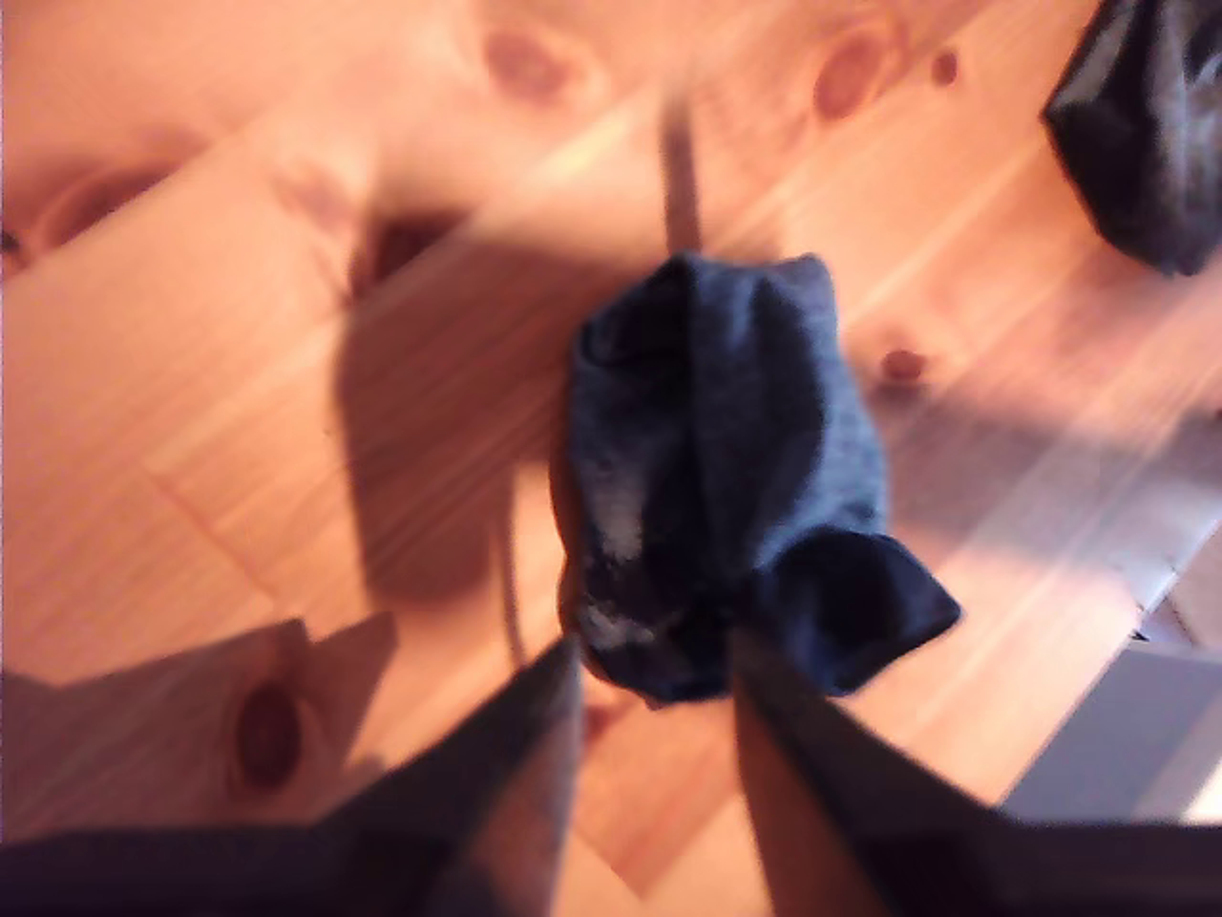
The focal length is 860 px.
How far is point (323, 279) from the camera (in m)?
0.220
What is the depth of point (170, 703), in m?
0.210
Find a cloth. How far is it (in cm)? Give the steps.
Location: (728, 459)
Opposite edges: (639, 287), (779, 647)
Size in pixels = sqrt((779 - 639)^2 + (647 - 287)^2) = 386 px
True size ≈ 10.3 cm
Depth = focal length * true size / size in pixels = 860 * 10.3 / 386 = 22.9 cm
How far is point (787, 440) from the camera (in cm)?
22.8
